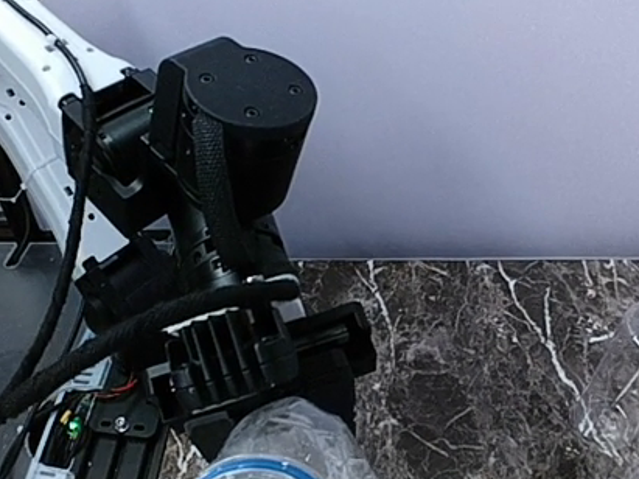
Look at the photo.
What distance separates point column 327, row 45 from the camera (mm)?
In this image, the depth of point column 327, row 45 is roughly 530 mm.
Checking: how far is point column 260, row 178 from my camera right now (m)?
Relative to the camera, point column 260, row 178 sits at a depth of 0.223 m.
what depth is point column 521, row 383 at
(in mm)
The distance from the camera to point column 521, row 383 is 496 mm.
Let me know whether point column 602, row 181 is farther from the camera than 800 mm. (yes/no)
no
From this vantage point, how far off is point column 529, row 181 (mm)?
Looking through the camera, point column 529, row 181 is about 624 mm away.
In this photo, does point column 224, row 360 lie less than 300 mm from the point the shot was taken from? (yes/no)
yes
